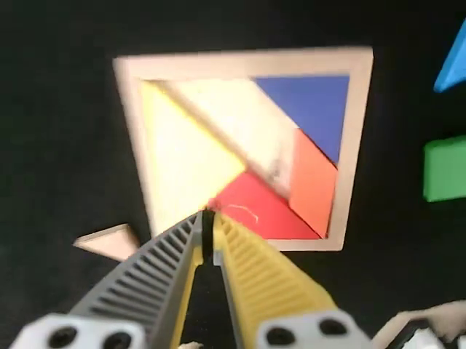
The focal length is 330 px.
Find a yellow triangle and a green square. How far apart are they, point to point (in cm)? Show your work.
Yellow triangle: pixel (181, 160), depth: about 19.4 cm
Green square: pixel (445, 169), depth: about 18.7 cm
Gap in the image plane: about 15.1 cm
Depth gap = 19.4 - 18.7 = 0.7 cm
Straight-line distance = sqrt(gap in the image plane^2 + depth gap^2) = sqrt(15.1^2 + 0.7^2) = 15.1 cm
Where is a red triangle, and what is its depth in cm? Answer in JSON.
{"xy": [255, 214], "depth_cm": 20.8}
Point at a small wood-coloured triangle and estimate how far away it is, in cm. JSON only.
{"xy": [109, 240], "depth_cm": 21.9}
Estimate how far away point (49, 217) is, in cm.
21.4
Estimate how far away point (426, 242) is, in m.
0.218
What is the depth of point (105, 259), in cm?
22.9
